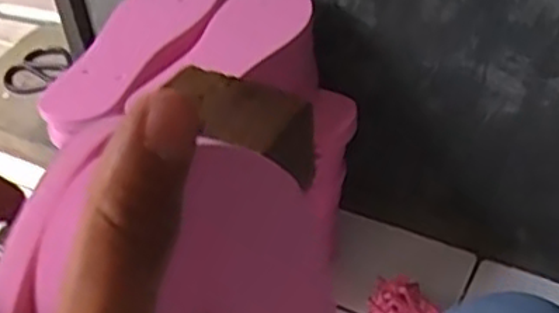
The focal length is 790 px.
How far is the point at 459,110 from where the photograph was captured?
826 mm

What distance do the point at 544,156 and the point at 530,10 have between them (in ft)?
0.544

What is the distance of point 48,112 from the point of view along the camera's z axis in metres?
0.703

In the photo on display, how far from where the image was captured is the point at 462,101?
0.818 metres

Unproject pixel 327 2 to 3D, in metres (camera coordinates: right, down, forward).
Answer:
(0.051, -0.163, 0.832)

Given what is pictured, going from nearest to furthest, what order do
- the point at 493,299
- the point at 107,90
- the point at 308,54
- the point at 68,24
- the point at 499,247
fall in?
the point at 493,299
the point at 107,90
the point at 308,54
the point at 499,247
the point at 68,24

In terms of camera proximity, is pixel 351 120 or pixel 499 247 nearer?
pixel 351 120

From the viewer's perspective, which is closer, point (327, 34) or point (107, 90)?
point (107, 90)

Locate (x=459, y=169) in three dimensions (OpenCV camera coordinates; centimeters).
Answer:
(19.9, 1.4, 86.6)

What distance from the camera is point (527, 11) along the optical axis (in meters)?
0.717

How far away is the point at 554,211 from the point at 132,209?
747 millimetres

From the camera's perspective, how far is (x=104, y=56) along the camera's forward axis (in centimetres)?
75.5

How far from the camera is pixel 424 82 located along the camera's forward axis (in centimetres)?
83.1

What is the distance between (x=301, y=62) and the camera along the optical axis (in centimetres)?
80.9

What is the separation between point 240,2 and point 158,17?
0.292ft

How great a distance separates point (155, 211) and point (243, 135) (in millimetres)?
113

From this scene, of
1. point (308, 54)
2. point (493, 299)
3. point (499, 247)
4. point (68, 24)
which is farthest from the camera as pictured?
point (68, 24)

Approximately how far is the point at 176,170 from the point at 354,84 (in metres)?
0.719

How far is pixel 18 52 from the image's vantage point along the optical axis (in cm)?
122.2

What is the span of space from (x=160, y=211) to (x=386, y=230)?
2.735 ft

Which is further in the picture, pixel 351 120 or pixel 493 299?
pixel 351 120

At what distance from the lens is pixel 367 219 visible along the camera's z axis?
99.3 cm

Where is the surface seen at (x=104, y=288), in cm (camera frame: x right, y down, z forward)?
(-3.4, 2.6, 15.7)
